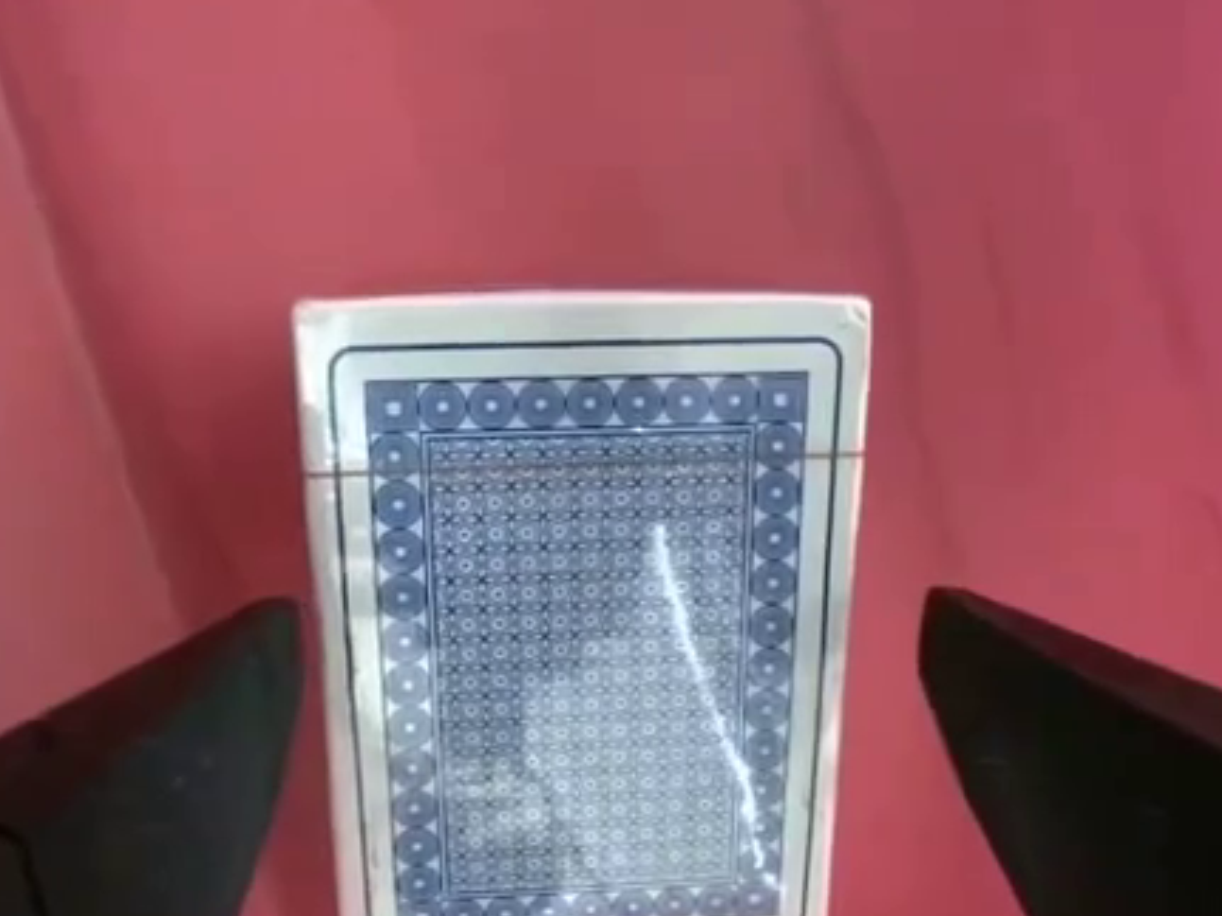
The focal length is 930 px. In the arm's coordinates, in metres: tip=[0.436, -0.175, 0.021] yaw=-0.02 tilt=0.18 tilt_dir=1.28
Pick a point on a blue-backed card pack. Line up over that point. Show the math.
Blue-backed card pack: pixel (579, 633)
Spot straight below the gripper: (633, 636)
Gap right in the picture ~ -0.007 m
Gap up in the picture ~ 0.001 m
Picture right, in the arm's axes = (cos(yaw), sin(yaw)) = (cos(-0.02), sin(-0.02)) = (1.000, -0.020)
Picture up, in the arm's axes = (-sin(yaw), cos(yaw)) = (0.020, 1.000)
Move = gap right * picture right + gap up * picture up = -0.007 * (1.000, -0.020) + 0.001 * (0.020, 1.000) = (-0.007, 0.001) m
New position = tip + move = (0.436, -0.175) + (-0.007, 0.001) = (0.429, -0.174) m
Length of the move = sqrt((-0.007)**2 + 0.001**2) = 0.007 m
Lined up already (within 0.02 m)? 0.007 < 0.02, so yes
